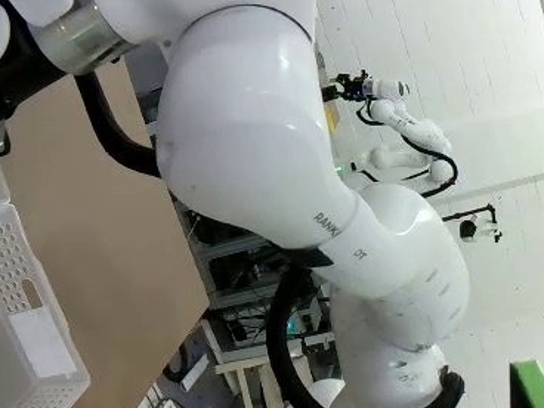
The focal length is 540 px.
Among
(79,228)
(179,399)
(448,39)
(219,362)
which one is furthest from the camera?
(448,39)

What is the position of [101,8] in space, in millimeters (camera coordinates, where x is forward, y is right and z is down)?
(288, -101, -113)

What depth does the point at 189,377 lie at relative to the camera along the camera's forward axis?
2547 millimetres

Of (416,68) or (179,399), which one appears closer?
(179,399)

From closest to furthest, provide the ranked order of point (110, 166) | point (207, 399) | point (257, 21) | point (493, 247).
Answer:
point (257, 21) → point (110, 166) → point (207, 399) → point (493, 247)

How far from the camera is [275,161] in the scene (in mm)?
279

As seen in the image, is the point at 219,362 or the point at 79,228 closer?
the point at 79,228

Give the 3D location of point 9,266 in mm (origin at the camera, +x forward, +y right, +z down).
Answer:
(528, -283, 62)

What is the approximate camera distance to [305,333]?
2695 millimetres

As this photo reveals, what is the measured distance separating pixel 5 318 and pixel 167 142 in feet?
1.255

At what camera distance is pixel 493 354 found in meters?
4.013

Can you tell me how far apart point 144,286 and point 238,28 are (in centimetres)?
62.0

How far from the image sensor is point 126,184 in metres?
0.873

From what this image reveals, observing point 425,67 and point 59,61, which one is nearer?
point 59,61

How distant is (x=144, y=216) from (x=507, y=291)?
422.0cm

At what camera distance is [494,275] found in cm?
435.2

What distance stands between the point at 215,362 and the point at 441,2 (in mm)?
3046

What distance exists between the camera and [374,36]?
4014 millimetres

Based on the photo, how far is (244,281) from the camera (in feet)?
9.004

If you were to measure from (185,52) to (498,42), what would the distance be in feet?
13.309

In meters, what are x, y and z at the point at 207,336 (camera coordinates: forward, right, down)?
(2.824, -0.357, 0.703)

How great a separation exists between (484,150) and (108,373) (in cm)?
393.7

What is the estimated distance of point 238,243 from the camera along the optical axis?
2.524 metres
